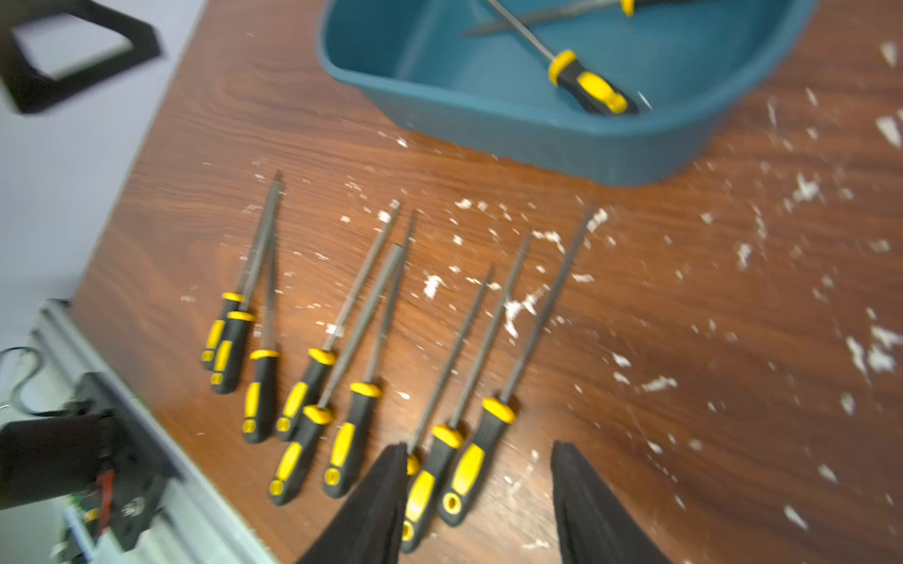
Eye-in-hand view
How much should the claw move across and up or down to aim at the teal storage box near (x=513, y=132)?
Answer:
2.0 cm right, then 8.0 cm up.
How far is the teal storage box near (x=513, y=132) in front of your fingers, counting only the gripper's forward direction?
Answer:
10.6 cm.
